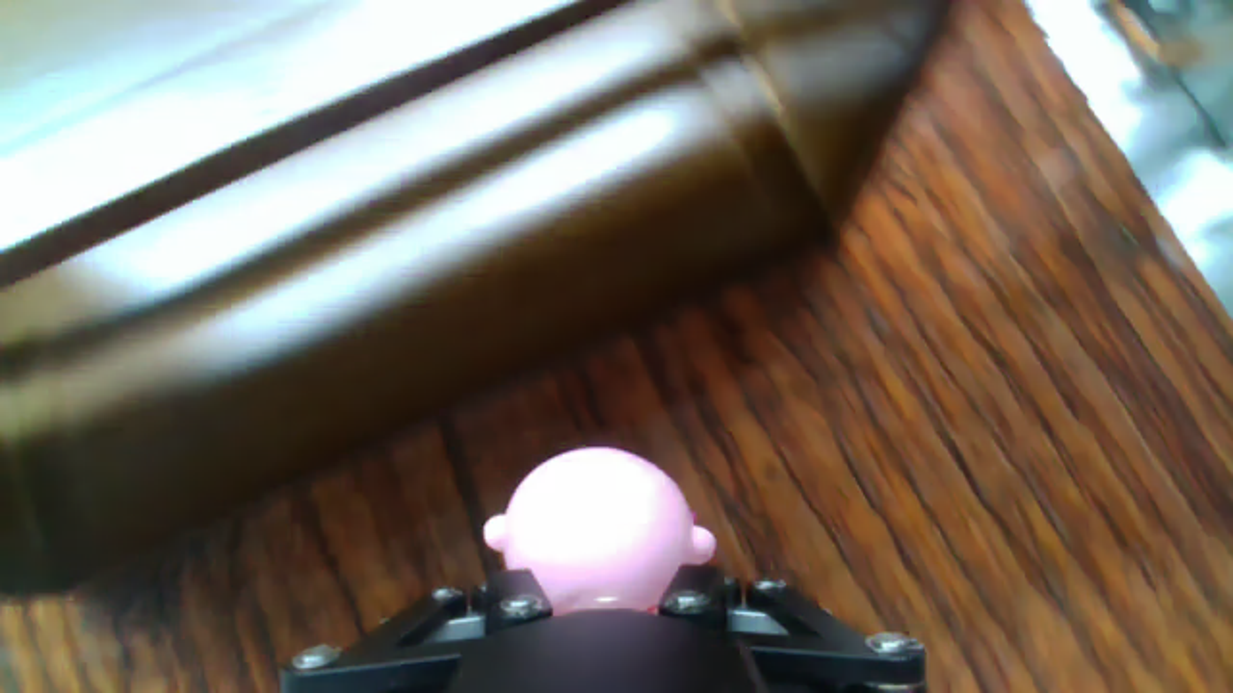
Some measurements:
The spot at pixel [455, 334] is 0.00 m above the work surface.
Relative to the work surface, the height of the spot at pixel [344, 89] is 0.25 m.
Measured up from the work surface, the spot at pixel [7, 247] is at 0.24 m.
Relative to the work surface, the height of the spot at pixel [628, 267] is 0.00 m.
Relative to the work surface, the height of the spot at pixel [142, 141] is 0.24 m.
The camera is 0.41 m above the work surface.
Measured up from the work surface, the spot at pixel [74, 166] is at 0.24 m.
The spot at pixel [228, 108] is 0.25 m above the work surface.
